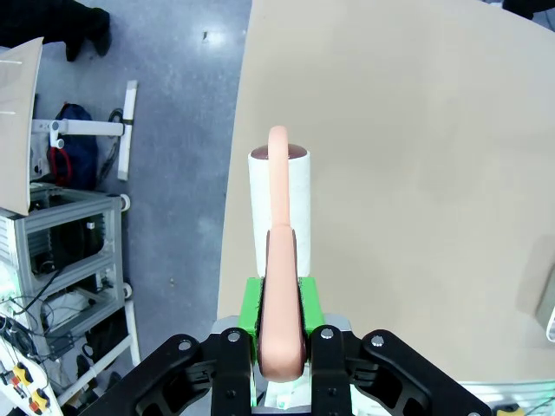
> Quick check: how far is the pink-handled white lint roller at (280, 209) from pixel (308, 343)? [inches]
Estimated: 3.4 inches.
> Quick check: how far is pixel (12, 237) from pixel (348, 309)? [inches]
Estimated: 43.7 inches.
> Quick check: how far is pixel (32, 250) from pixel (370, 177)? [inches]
Estimated: 60.8 inches.
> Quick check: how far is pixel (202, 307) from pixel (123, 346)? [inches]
Estimated: 22.3 inches.
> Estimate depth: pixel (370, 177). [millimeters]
About 401 millimeters from the camera.
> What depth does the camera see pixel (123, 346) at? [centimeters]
It's 152.7 centimeters away.
